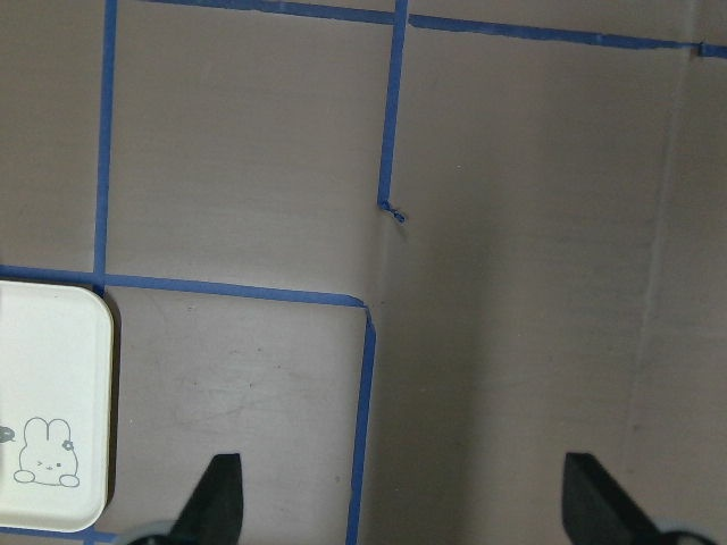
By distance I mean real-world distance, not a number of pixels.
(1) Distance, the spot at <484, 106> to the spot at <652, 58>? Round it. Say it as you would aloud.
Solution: Fifteen centimetres.
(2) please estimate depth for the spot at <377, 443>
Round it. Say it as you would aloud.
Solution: Forty-seven centimetres.
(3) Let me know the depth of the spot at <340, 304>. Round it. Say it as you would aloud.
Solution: Forty-six centimetres.
